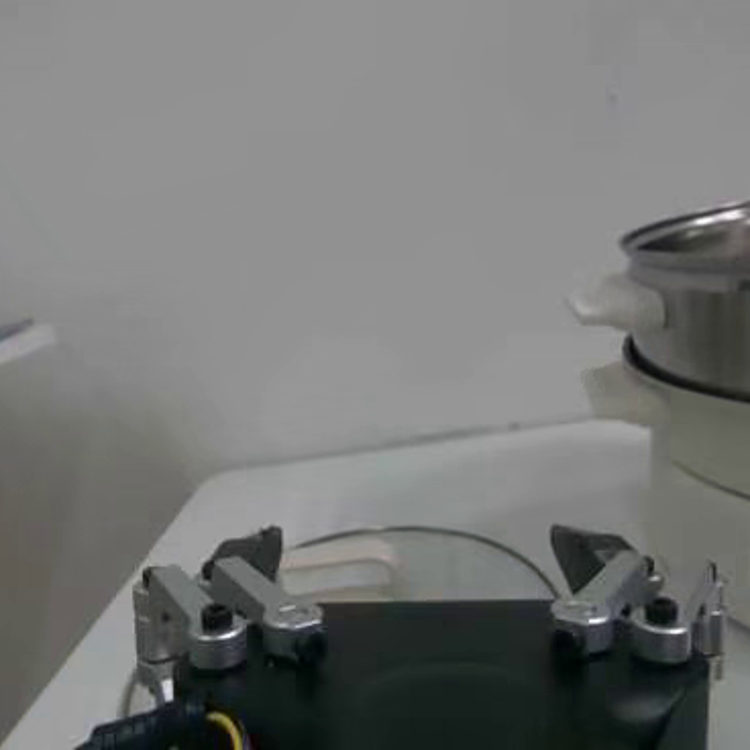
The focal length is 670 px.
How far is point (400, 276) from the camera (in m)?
0.71
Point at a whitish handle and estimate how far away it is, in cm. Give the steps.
Location: (624, 306)
Endpoints: (569, 302), (663, 302)
Apparent span = 663 - 569 = 94 px
Actual span ≈ 5.5 cm
Distance from the camera = focal length · actual span / apparent span = 670 · 5.5 / 94 = 39.2 cm
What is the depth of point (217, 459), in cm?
78.8
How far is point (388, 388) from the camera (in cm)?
74.8
